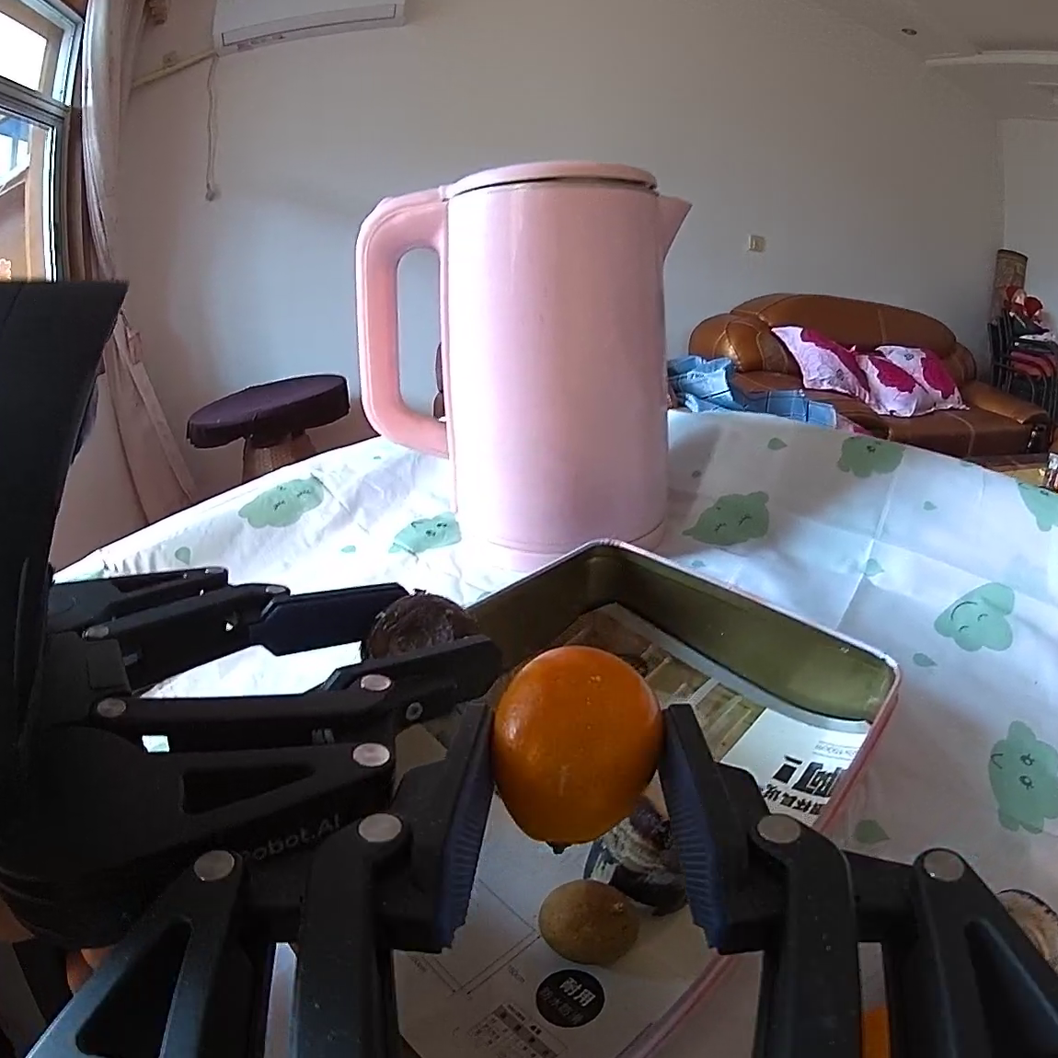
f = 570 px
Towing the pink kettle and the orange @ (579, 723) away from the lens together, is the orange @ (579, 723) the trailing one?
Answer: yes
Held at the same distance in front of a wrist camera, which would block less of the view, the orange @ (579, 723) or the pink kettle?
Answer: the orange
Which of the pink kettle or the orange @ (579, 723) could be photographed in full against the smaller backdrop?
Answer: the orange
In pixel coordinates with the origin at the top-left and y increasing downward, which has the smaller y value: the orange @ (579, 723) or the pink kettle?
Answer: the pink kettle
